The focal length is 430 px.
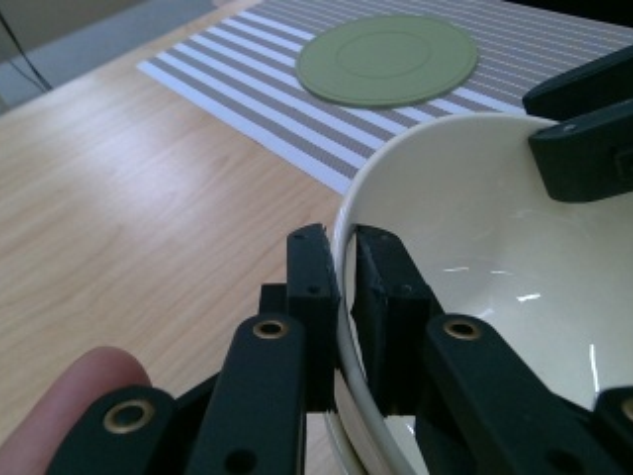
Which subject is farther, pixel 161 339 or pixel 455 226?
pixel 161 339

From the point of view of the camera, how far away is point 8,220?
313 millimetres

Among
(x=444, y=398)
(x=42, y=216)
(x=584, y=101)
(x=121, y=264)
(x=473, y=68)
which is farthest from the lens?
(x=473, y=68)

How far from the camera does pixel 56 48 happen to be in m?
2.163

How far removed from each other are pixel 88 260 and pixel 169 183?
0.080 metres

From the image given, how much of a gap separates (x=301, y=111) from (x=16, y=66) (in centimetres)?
145.3

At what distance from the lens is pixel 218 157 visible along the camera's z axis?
1.083 ft

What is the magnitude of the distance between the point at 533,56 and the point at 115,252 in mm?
366

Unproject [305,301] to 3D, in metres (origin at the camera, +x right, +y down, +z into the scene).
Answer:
(-0.002, 0.011, 0.075)

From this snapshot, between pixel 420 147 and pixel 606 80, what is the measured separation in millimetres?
64

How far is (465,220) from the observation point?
14.5cm

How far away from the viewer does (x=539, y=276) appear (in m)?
0.155

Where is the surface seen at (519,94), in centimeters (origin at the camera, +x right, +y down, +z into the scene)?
(15.7, -11.1, 33.6)

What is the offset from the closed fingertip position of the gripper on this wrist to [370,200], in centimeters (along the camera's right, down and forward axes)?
(0.9, -1.8, 0.6)

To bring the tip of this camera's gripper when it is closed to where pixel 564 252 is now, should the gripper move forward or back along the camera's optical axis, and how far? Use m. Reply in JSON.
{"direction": "forward", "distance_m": 0.033}

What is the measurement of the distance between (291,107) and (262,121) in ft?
0.094

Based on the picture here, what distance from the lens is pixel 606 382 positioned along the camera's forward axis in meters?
0.141

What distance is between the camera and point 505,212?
0.474 ft

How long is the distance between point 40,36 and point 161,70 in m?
1.243

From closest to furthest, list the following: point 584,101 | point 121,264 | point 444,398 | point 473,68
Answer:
point 444,398, point 584,101, point 121,264, point 473,68

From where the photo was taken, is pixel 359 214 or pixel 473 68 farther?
pixel 473 68

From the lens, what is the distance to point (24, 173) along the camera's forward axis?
0.350 m

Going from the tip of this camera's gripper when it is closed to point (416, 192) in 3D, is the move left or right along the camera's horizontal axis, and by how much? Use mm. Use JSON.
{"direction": "right", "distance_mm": 25}

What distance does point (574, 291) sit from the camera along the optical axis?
0.150 meters

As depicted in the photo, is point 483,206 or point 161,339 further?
point 161,339

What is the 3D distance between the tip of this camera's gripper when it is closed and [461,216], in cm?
5.4

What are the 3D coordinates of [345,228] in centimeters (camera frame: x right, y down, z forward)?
(0.6, -0.2, 9.9)
